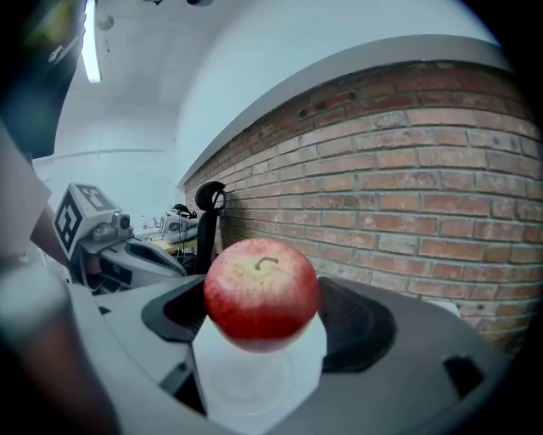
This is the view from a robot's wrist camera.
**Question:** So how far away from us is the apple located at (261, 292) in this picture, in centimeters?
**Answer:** ~5.7 cm

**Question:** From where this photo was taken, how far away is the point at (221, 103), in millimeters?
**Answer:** ~577 mm

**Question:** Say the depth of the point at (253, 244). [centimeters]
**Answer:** ~8.6 cm

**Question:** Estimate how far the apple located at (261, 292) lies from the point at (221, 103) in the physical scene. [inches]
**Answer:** ~35.8 in

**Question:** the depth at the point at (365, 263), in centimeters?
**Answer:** ~33.2 cm

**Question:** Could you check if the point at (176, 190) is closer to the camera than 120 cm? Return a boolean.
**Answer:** false

